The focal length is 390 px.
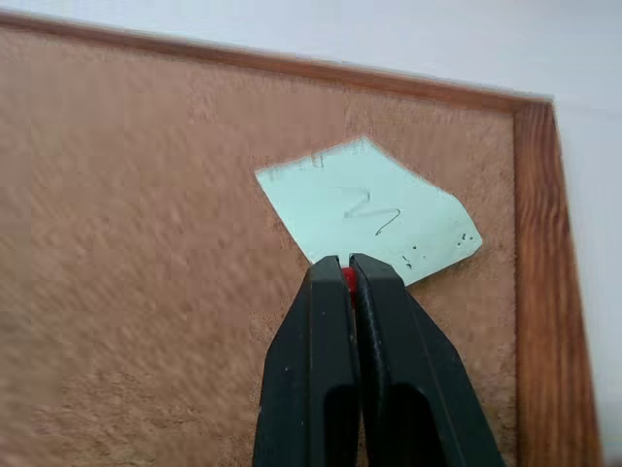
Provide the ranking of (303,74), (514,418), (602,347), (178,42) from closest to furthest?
(514,418) → (602,347) → (303,74) → (178,42)

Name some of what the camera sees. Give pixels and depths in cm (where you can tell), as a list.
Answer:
- green note [374, 209]: 13.4 cm
- red pushpin [348, 276]

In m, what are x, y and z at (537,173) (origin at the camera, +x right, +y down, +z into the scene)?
(0.094, -0.024, 0.152)

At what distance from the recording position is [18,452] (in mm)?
90

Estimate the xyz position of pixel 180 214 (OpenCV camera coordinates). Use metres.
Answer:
(-0.046, -0.007, 0.140)

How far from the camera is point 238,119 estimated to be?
7.10 inches

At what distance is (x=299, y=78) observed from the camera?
0.207 m

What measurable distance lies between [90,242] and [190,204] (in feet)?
0.120

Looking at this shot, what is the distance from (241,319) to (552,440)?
85 mm

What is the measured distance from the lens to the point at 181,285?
0.120 meters

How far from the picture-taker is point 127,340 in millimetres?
108

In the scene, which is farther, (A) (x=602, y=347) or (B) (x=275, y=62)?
(B) (x=275, y=62)

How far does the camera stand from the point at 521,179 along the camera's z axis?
5.91 inches

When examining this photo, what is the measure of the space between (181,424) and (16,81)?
0.696 feet

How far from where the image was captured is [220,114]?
0.183m

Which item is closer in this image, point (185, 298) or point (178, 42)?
point (185, 298)

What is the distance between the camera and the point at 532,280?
0.119 m

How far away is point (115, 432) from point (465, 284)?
0.351 ft
